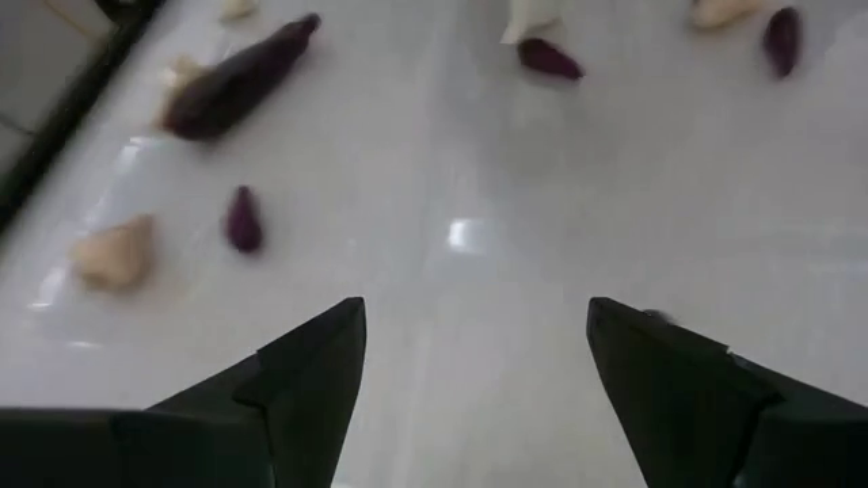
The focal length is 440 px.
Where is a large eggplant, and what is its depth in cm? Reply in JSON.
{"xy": [239, 88], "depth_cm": 36.2}
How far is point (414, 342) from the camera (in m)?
0.266
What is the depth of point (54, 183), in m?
0.368
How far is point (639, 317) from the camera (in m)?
0.092
